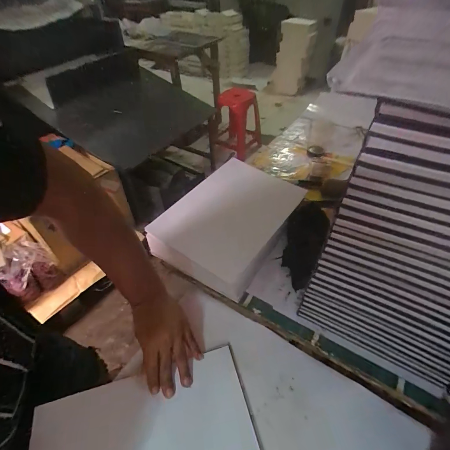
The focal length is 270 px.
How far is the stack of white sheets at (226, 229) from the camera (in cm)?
55.7
